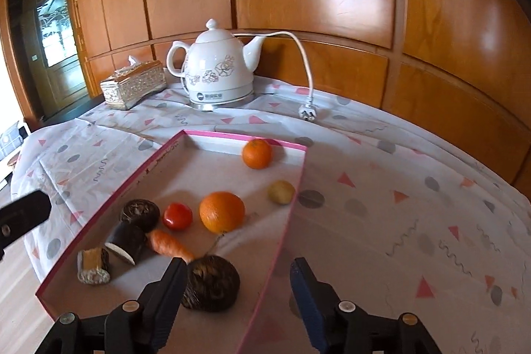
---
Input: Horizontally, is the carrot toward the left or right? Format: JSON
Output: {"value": "left"}
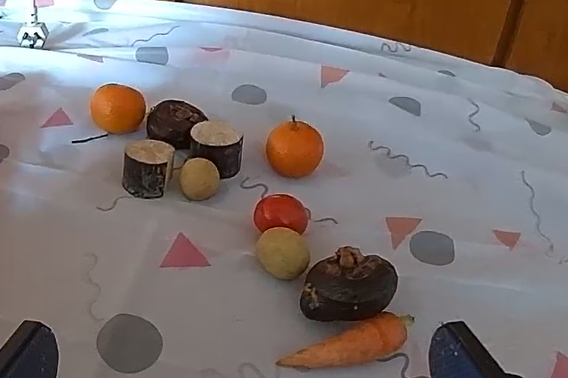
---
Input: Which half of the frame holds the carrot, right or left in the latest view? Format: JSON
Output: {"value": "right"}
